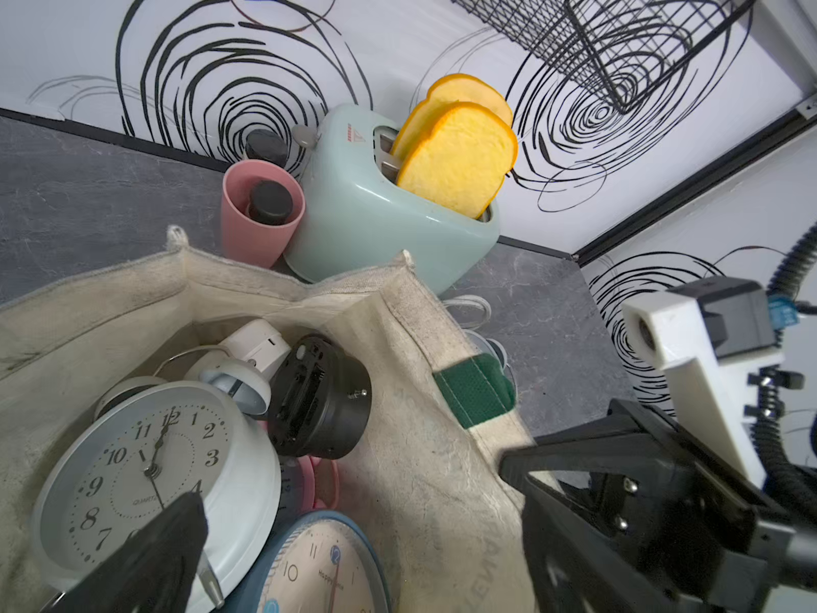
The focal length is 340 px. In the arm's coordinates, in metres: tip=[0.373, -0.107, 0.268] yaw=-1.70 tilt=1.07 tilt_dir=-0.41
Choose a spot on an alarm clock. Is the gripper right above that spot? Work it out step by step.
Alarm clock: pixel (175, 441)
Going straight down, the gripper lands at: (263, 515)
Offset right in the picture ≈ -0.055 m
Offset up in the picture ≈ 0.035 m
Picture right, in the arm's axes = (cos(yaw), sin(yaw)) = (cos(-1.70), sin(-1.70)) = (-0.129, -0.992)
Picture up, in the arm's axes = (-sin(yaw), cos(yaw)) = (0.992, -0.129)
Move = offset right × picture right + offset up × picture up = -0.055 × (-0.129, -0.992) + 0.035 × (0.992, -0.129) = (0.042, 0.050) m
New position = tip + move = (0.373, -0.107) + (0.042, 0.050) = (0.415, -0.057) m
Distance to move = √(0.042² + 0.050²) = 0.065 m
Lined up (within 0.02 m)? 0.065 ≥ 0.02, so no
